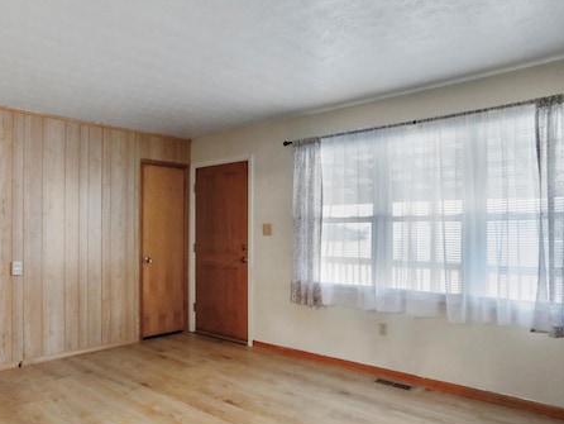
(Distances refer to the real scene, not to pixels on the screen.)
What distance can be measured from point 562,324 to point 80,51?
3675 millimetres

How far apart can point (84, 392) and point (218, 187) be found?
9.24 feet

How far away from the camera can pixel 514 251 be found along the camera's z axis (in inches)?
130

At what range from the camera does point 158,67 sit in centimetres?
316

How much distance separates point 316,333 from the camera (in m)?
4.39

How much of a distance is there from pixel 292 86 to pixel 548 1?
5.88 feet

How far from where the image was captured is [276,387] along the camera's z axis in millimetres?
3574

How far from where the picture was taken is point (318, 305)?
4.32 meters

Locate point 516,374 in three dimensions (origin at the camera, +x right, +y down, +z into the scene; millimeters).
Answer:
(1714, 1199, 3300)

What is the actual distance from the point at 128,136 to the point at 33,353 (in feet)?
8.41

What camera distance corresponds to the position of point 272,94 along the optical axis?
3.89 metres

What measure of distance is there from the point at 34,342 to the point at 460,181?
13.7 ft

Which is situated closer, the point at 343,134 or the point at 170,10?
the point at 170,10

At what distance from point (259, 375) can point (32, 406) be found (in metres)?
1.88

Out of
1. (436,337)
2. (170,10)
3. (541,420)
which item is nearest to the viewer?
(170,10)

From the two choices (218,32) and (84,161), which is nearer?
(218,32)

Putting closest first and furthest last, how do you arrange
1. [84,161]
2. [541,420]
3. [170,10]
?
1. [170,10]
2. [541,420]
3. [84,161]

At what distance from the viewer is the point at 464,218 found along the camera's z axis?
350 centimetres

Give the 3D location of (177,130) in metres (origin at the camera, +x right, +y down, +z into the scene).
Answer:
(-1.25, -0.95, 5.13)

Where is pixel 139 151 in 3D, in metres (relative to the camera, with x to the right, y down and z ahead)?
(-1.70, -0.72, 5.10)

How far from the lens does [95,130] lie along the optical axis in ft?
15.3

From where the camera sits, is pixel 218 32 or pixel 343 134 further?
pixel 343 134

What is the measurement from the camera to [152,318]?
5115 millimetres
